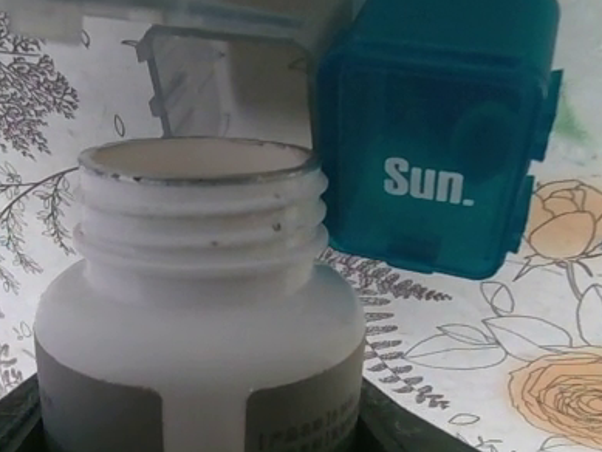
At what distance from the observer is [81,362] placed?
8.2cm

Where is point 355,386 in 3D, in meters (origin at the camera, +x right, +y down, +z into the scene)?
(0.008, 0.023, 0.096)

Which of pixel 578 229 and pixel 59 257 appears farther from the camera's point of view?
pixel 59 257

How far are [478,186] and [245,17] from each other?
4.8 centimetres

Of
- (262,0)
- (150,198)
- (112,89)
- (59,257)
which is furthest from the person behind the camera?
(59,257)

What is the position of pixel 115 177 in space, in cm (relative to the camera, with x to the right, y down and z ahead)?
(-2.3, -0.6, 8.1)

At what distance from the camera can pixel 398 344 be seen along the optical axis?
16.8cm

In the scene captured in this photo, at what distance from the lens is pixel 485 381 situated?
0.549ft

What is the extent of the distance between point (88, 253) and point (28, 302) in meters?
0.15

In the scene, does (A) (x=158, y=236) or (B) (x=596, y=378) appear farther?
(B) (x=596, y=378)

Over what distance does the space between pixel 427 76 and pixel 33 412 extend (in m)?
0.07

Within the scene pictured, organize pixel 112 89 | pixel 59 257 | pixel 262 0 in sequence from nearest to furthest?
pixel 262 0, pixel 112 89, pixel 59 257

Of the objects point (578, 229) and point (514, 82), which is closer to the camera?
point (514, 82)

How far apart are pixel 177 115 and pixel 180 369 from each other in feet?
0.22

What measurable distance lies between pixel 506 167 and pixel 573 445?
0.361 feet

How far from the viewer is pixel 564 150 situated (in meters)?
0.12

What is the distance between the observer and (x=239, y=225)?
3.26 inches

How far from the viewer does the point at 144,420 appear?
0.08 metres

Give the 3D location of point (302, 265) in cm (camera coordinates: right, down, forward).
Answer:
(0.0, 0.5, 9.0)

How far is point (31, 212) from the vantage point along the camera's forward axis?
7.10 inches

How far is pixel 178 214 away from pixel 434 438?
0.05 meters

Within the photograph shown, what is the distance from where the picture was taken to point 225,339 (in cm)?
8.1

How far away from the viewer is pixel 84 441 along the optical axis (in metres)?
0.08
